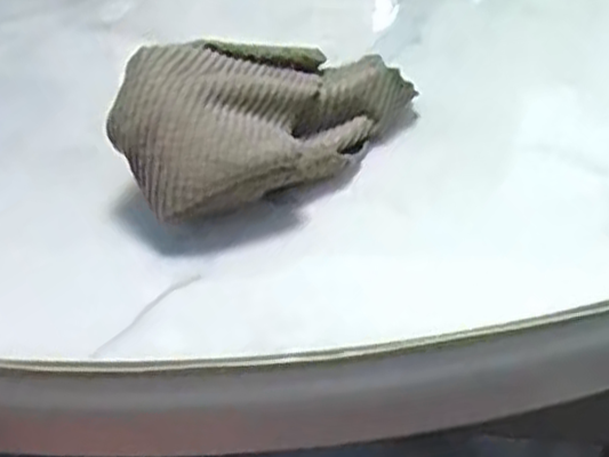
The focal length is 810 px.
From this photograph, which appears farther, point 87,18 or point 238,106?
point 87,18

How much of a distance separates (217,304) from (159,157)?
7.1 cm

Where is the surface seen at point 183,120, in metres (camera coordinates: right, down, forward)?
(-0.053, -0.047, 0.356)

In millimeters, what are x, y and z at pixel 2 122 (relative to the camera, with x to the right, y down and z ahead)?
(-167, -58, 447)

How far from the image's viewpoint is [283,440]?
1.136 ft

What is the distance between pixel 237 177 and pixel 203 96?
0.132ft

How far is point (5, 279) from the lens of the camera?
55.7 cm

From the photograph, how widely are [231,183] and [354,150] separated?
7.6 centimetres

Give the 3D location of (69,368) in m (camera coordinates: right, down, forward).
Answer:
(-0.090, 0.054, 0.311)

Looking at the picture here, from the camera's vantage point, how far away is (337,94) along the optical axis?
16.00 inches

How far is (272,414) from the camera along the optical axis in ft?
1.081

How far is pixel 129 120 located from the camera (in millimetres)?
358

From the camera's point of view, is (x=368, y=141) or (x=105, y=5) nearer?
(x=368, y=141)

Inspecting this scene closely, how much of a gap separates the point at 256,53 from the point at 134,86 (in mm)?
91

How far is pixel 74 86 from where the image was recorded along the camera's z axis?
1.531 ft

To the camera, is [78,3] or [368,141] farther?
[78,3]

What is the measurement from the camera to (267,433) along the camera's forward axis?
340 millimetres

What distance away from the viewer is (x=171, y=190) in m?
0.352

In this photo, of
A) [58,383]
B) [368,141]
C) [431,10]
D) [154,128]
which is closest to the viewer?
[58,383]

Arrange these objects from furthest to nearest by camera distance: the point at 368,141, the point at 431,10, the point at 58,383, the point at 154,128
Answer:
the point at 431,10 > the point at 368,141 > the point at 154,128 > the point at 58,383

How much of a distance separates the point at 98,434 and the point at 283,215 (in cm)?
12.6

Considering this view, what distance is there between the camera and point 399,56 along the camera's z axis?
0.480m

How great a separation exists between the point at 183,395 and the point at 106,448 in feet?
0.161
